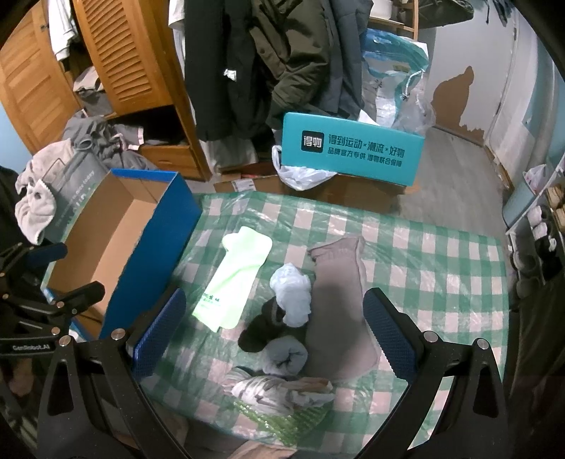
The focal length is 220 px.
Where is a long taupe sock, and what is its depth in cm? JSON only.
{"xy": [339, 304], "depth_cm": 25.4}
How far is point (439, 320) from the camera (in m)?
0.257
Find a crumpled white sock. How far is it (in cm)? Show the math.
Location: (293, 293)
Endpoints: (276, 301), (311, 288)
Apparent span = sqrt((311 - 276)**2 + (301 - 288)**2) = 37 px
True span ~ 4.8 cm
Depth = focal length * true span / apparent span = 220 * 4.8 / 37 = 28.5 cm
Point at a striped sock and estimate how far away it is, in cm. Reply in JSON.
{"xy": [279, 388], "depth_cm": 18.3}
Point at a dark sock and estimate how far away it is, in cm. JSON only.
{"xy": [263, 328], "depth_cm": 26.3}
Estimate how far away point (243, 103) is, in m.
0.508
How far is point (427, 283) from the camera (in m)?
0.293
